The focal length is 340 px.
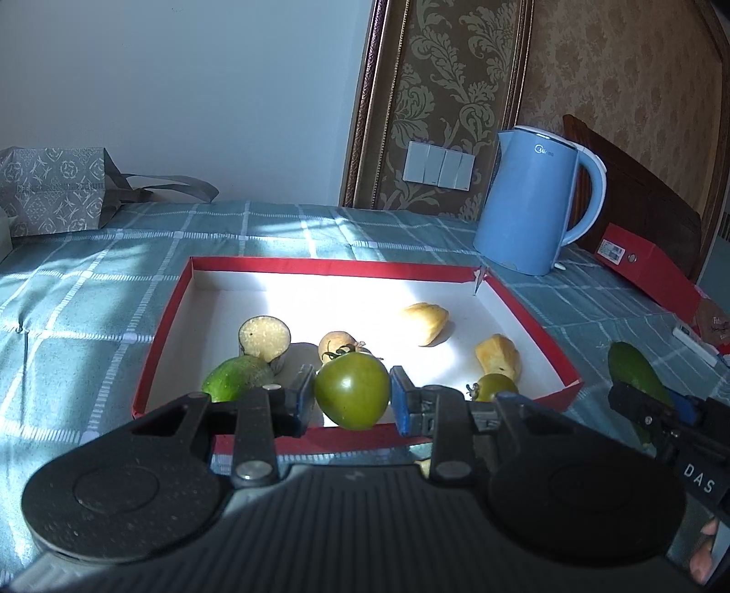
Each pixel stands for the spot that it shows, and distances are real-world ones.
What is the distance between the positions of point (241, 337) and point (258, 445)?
15.2 centimetres

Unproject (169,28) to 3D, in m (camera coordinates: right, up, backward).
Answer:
(-0.384, 0.538, -0.465)

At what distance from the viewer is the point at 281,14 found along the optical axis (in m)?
0.508

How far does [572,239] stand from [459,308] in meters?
0.316

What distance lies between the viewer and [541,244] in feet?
1.610

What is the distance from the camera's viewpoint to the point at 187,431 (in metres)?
0.069

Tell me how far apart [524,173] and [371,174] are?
1.058 ft

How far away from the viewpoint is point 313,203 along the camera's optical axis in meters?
0.716

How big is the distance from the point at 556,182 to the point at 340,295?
39.6 cm

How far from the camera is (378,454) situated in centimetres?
18.9

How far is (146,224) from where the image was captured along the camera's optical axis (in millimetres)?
425

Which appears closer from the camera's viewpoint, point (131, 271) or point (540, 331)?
point (540, 331)

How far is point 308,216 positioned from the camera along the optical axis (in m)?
0.555

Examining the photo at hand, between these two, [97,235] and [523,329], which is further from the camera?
[97,235]

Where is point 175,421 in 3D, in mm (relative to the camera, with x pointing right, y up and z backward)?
(-49, -36, -78)

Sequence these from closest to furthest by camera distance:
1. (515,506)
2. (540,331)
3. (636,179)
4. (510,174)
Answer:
(515,506), (540,331), (510,174), (636,179)

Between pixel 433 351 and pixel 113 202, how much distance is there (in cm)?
50.1

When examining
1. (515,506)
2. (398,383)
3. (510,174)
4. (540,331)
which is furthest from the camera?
(510,174)

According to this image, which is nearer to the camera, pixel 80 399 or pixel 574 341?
pixel 80 399

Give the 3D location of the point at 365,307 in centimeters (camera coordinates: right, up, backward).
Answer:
(1.0, -1.7, -32.3)

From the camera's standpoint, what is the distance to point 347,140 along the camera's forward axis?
642mm

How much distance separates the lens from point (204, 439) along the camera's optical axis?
7.5cm

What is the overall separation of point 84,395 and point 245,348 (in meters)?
0.125
